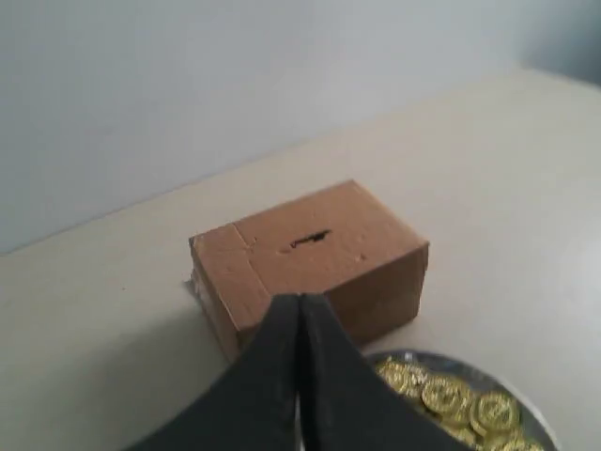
| which nearer the spot at pixel x=333, y=103 vs the spot at pixel x=511, y=34 | The spot at pixel x=333, y=103. |
| 3D distance between the spot at pixel x=155, y=66 and the spot at pixel x=510, y=220 | 501 millimeters. |
| viewer distance to the spot at pixel x=155, y=66 | 595 millimeters. |
| depth at the spot at pixel x=289, y=249 | 429 millimeters. |
